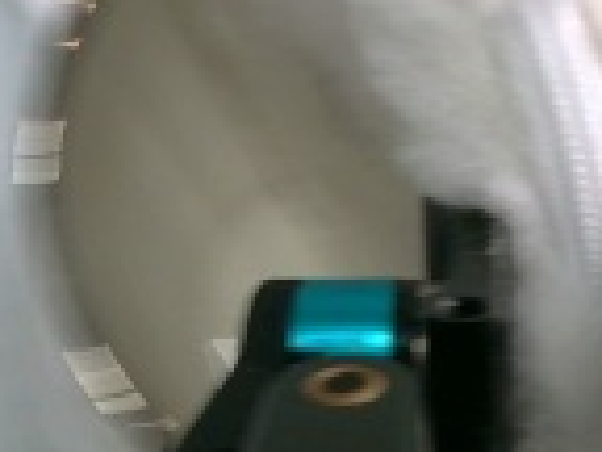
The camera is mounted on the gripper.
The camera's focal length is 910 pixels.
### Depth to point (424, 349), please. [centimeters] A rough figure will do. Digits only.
8

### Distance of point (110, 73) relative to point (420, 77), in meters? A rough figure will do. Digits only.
0.06

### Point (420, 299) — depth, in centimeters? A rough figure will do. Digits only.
9

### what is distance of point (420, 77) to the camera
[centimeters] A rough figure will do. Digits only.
11

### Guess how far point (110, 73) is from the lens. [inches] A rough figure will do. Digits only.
6

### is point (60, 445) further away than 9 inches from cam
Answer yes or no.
No.

